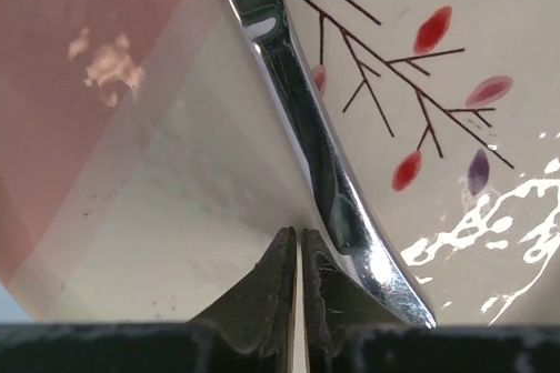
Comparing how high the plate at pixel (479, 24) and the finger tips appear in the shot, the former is higher.
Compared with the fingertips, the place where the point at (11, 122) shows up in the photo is higher.
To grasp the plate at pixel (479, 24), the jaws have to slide right.
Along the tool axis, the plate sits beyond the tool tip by 3 centimetres.
